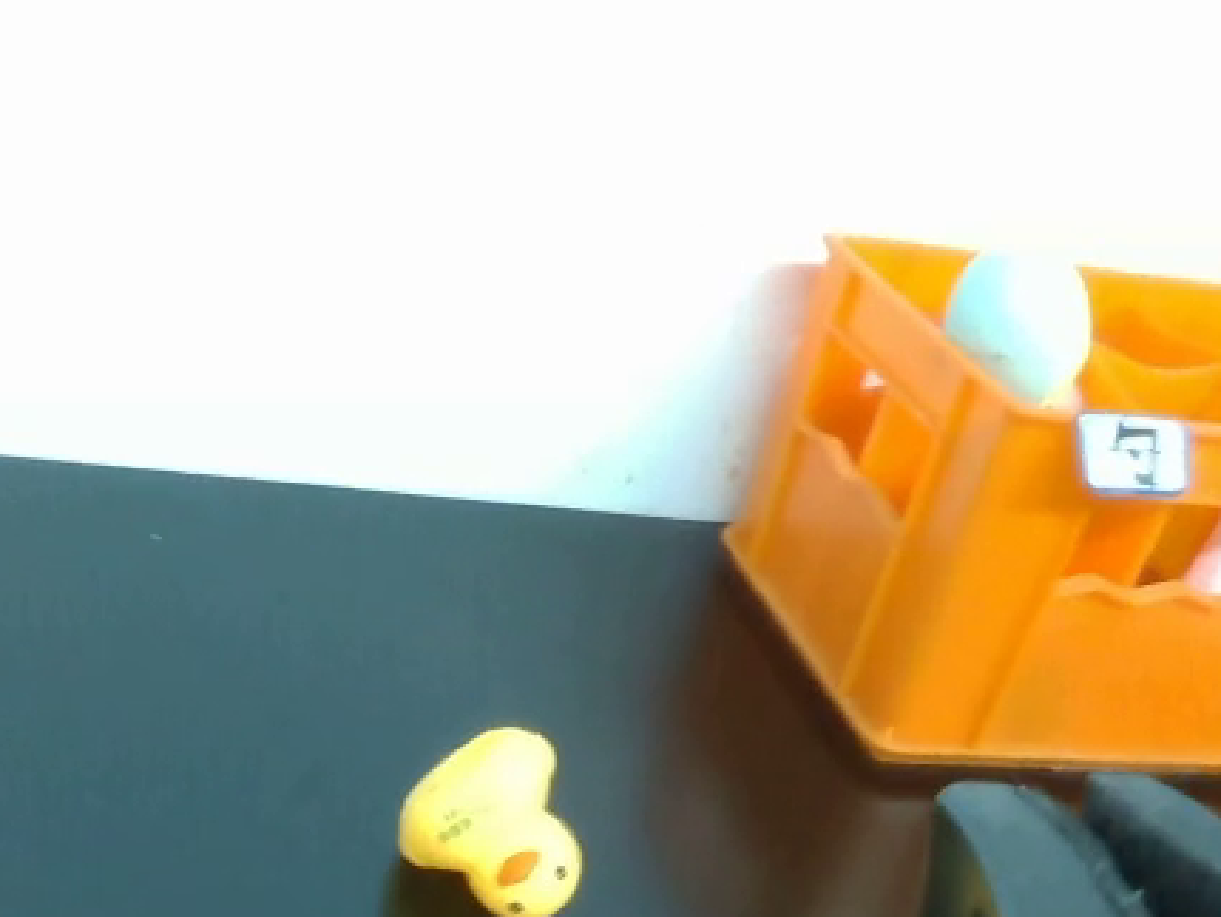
Operator: The white label near <1134, 455> — how wide is it in reality? Give it in centimetres.
Robot: Approx. 2.3 centimetres.
